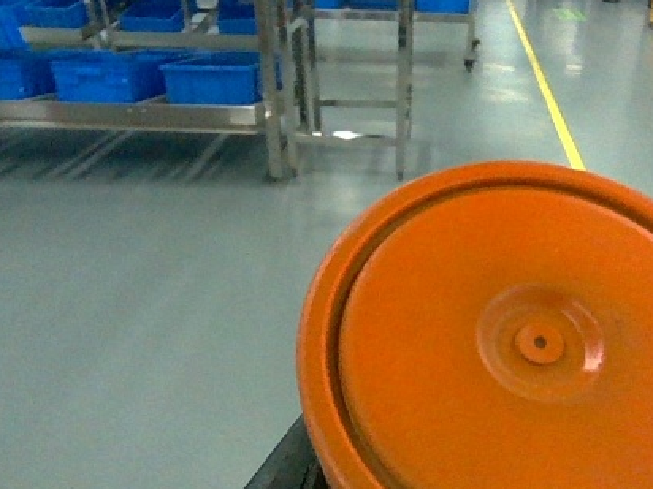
> From the camera's point of view, is the point at 260,473 more than 16 centimetres away?
no
> distance camera the orange cap at pixel 538,371
Report lengths in centimetres.
6.3
> How far are the point at 463,190 and the orange cap at pixel 538,371 from each other? Report lengths in centimetres.
2.1
> Check whether the distance from the camera to the point at 463,190 is below 3.3 centimetres.
no
> Camera distance of the point at 544,469? Report lengths in centimetres.
6.0
> How much distance separates the camera from the point at 623,404? Report lengths in centimetres.
6.2
> Let me know the depth of the point at 650,284. Report lengths in centimetres.
6.4
